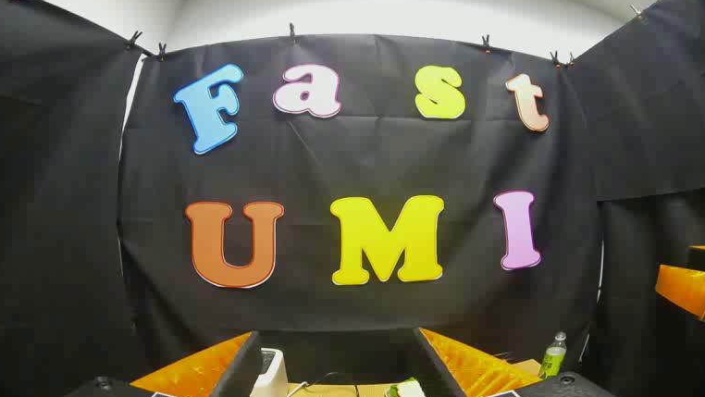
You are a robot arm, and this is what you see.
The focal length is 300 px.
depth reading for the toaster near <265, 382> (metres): 0.483
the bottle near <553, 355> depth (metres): 0.507
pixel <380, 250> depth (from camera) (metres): 0.837
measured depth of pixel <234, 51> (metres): 0.900
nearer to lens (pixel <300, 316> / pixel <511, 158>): pixel <300, 316>
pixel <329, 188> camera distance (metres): 0.856
